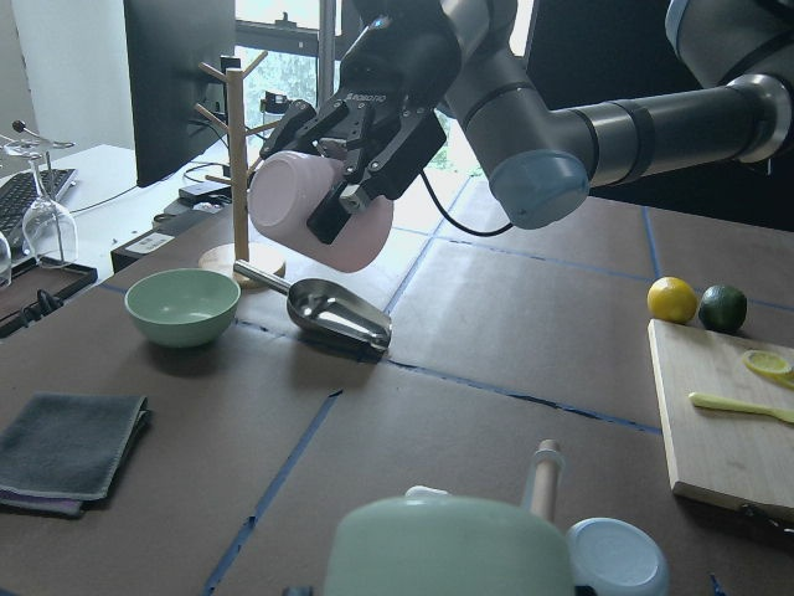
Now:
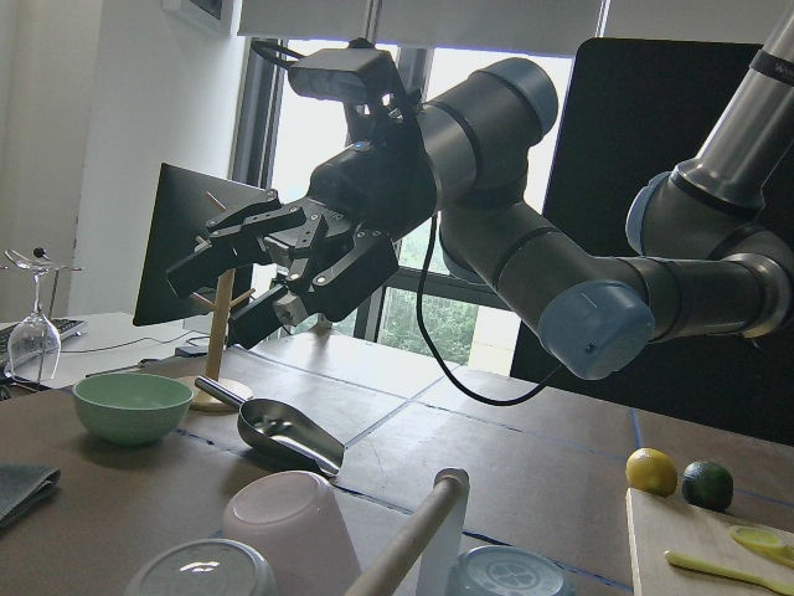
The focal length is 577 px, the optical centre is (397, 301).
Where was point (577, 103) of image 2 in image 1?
out of view
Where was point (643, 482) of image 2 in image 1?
[665, 313]
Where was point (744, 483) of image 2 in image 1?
[752, 290]
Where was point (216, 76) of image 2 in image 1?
out of view
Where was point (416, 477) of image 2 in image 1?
[458, 337]
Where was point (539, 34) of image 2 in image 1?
out of view
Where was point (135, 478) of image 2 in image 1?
[213, 386]
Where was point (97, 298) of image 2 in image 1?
[67, 120]
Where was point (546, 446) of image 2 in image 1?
[569, 274]
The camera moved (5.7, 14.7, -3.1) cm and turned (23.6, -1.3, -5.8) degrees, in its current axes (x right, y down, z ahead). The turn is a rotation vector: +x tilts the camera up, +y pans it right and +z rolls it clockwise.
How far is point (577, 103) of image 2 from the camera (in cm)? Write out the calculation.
Same point in image 1: out of view, so can't triangulate
Depth ≈ 229.2 cm
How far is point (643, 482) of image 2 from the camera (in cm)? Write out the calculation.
Same point in image 1: (665, 313)
Lens distortion: small
Without the rotation = (665, 313) rotated by (-23.6, 1.3, 5.8) degrees = (697, 602)
Shift in y = 602 - 482 = 120 px
Pixels from centre = 602 - 301 = 301 px
Depth = (focal length * move down - pixels from centre * move ahead) / shift = (577 * 14.7 - 301 * (-3.1)) / 120 = (8481.9 - (-933.1)) / 120 = 9415 / 120 = 78.5 cm
